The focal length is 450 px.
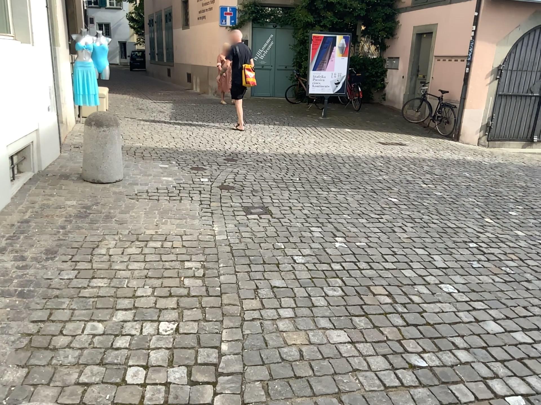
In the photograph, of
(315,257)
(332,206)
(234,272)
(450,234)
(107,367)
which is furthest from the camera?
(332,206)

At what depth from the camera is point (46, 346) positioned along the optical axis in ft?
6.80

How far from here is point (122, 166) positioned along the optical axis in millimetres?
4762

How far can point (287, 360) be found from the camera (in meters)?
2.12

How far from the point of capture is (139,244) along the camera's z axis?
321 centimetres

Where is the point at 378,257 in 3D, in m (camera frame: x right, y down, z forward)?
(0.84, 0.41, 3.35)

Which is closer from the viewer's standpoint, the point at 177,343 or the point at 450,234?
the point at 177,343

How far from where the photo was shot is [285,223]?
12.8ft

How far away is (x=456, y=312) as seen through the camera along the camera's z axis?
269cm

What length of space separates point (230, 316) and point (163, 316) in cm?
36

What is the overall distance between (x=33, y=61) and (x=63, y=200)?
1.54 meters

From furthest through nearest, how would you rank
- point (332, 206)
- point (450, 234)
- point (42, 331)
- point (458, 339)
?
point (332, 206)
point (450, 234)
point (458, 339)
point (42, 331)

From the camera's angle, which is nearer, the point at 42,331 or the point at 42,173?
the point at 42,331

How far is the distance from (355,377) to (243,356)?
20.7 inches

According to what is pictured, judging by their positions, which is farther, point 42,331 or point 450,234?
point 450,234

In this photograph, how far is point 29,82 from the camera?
431cm

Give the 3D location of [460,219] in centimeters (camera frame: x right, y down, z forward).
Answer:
(195, 17, 450)

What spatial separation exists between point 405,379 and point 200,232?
1958 millimetres

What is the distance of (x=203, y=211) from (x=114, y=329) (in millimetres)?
1891

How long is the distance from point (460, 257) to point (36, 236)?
10.4 feet

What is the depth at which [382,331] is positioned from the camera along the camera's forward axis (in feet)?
7.97

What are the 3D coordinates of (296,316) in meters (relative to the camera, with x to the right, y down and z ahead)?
(0.16, 0.63, 2.48)

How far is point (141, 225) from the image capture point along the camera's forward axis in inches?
140
